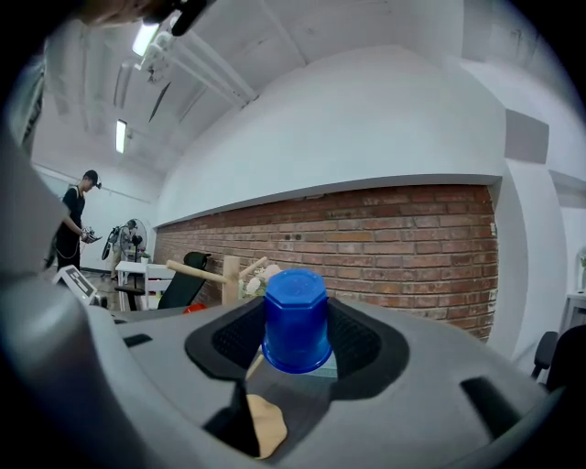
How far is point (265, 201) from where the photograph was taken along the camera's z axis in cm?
86.2

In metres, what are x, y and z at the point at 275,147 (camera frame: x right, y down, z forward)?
(-0.127, -0.554, 0.830)

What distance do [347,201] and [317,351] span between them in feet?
2.228

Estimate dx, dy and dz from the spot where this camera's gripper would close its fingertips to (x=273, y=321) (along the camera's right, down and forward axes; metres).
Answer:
(-0.010, 0.021, -0.008)

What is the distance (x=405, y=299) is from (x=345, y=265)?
1.026ft

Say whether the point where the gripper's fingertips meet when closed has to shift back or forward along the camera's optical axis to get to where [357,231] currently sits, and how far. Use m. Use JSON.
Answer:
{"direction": "forward", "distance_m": 0.521}

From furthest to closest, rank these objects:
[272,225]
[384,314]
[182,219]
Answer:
[182,219] > [272,225] > [384,314]

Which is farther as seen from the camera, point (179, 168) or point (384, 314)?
point (179, 168)

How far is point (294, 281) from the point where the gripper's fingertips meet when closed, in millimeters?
13

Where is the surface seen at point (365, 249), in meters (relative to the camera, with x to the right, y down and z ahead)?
(0.332, 0.090, 0.594)

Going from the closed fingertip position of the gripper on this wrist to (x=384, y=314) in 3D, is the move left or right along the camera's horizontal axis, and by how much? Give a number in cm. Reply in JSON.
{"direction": "right", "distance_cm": 6.2}

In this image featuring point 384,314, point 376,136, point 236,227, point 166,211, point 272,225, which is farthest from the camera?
point 166,211

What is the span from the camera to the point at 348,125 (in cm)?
59.9

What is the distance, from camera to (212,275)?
0.458 feet

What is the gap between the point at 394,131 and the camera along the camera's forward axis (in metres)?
0.477

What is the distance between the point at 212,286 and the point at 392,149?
1.588m

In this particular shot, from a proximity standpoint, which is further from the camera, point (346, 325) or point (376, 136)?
point (376, 136)

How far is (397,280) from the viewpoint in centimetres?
49.8

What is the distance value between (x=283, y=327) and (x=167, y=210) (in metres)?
3.251

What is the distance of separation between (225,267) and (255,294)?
0.383 metres

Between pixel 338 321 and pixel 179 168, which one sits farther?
pixel 179 168

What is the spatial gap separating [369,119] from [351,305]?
2.789 feet

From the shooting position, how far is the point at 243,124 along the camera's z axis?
3.833 feet

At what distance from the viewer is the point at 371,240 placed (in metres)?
0.589

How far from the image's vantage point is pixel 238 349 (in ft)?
0.218

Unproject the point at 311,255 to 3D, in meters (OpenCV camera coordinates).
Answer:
(0.093, 0.132, 0.719)

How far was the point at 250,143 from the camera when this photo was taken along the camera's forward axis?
3.255 feet
